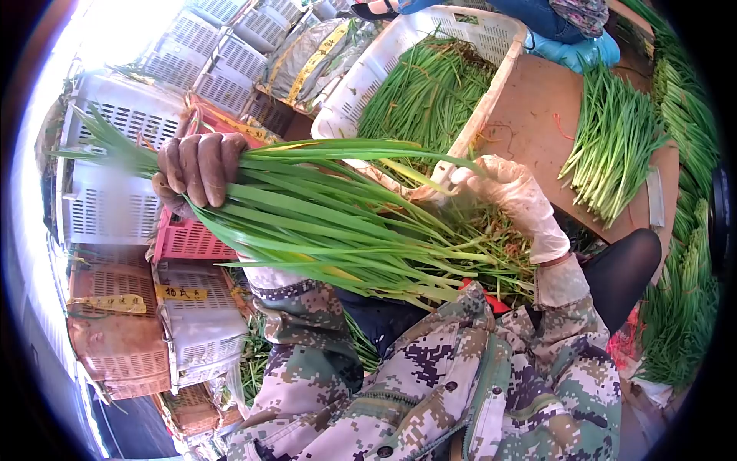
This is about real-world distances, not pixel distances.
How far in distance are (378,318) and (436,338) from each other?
5.44 inches

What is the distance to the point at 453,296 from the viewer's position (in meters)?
0.296

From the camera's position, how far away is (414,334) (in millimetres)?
398

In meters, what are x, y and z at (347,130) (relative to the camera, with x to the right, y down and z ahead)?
(-0.074, -0.326, 0.778)

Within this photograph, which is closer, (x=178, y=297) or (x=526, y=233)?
(x=526, y=233)

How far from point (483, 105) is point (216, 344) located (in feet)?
3.433

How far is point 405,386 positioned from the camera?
0.218 m

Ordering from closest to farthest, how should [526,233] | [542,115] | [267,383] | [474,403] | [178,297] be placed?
1. [474,403]
2. [267,383]
3. [526,233]
4. [542,115]
5. [178,297]

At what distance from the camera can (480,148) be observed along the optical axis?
1.631 ft

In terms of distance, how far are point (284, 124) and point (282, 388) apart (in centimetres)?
148.9

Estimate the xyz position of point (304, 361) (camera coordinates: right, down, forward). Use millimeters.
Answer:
(-77, 165, 242)

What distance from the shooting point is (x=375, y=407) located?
189 mm

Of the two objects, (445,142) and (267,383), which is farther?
(445,142)

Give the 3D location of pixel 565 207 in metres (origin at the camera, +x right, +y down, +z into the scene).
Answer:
(0.414, -0.035, 0.369)

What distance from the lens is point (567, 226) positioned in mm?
491

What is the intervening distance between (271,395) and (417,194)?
435mm

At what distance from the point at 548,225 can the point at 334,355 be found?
331 millimetres

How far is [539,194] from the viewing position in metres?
0.231

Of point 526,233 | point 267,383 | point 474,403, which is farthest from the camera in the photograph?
point 526,233

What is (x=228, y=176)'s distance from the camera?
0.161m

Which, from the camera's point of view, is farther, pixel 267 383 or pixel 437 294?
pixel 437 294

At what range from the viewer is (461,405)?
0.175 m

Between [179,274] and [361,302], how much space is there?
30.10 inches
